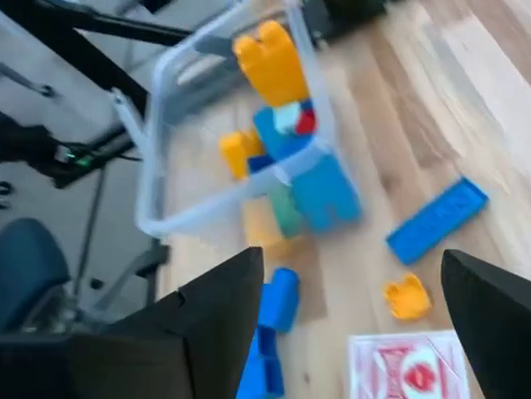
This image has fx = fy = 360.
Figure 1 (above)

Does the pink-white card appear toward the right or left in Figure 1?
right

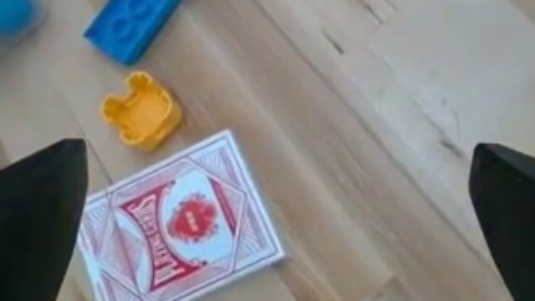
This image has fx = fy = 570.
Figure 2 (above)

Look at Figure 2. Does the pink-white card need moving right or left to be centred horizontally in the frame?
right

